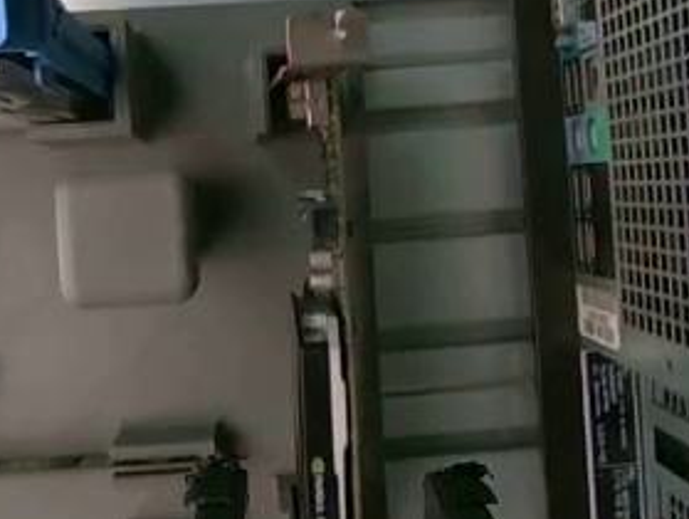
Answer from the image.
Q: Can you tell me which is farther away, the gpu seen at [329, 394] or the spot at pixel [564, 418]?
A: spot at pixel [564, 418]
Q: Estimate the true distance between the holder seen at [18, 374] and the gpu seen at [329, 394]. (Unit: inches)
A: 5
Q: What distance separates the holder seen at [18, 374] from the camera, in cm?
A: 34
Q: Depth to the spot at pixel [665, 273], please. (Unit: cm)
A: 27
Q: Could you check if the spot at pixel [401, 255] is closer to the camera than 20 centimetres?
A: No
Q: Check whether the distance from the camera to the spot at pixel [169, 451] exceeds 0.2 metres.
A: Yes
